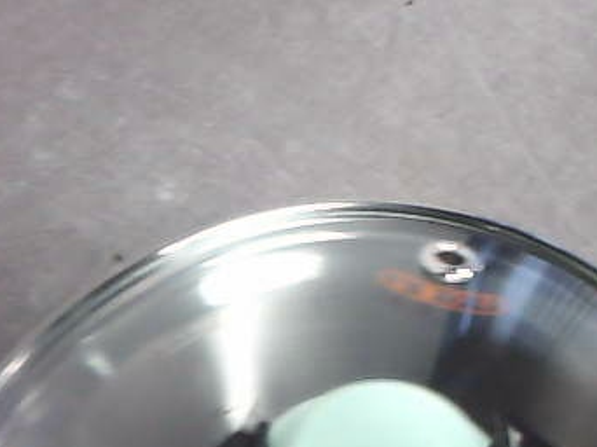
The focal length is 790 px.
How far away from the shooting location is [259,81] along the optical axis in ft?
1.376

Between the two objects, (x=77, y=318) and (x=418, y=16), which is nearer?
(x=77, y=318)

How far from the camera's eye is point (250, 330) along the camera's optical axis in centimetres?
17.1

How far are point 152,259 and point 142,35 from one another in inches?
11.46

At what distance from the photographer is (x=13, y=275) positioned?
13.80 inches

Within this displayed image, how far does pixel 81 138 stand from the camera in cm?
39.7

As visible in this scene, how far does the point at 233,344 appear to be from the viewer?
6.69 inches

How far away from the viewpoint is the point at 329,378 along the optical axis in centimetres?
16.6

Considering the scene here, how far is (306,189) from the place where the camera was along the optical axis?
37.5cm

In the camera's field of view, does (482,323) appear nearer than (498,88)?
Yes

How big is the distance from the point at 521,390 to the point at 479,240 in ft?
0.116

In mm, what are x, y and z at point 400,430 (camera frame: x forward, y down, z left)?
(105, 28, -14)

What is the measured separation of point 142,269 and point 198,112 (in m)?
0.241

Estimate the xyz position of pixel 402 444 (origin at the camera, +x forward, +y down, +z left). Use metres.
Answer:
(0.103, 0.029, -0.014)

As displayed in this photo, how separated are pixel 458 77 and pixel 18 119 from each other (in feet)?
0.729

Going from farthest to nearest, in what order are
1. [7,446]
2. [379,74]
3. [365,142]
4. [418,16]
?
[418,16] > [379,74] > [365,142] > [7,446]

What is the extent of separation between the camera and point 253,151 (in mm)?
391

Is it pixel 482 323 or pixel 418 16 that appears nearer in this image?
pixel 482 323

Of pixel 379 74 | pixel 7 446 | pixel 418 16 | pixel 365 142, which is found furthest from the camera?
pixel 418 16

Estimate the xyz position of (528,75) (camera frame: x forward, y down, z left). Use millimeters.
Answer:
(418, -79, -123)

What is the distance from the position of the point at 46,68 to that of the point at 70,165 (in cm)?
6.9

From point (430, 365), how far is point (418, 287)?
0.059 ft

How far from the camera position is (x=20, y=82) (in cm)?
42.2
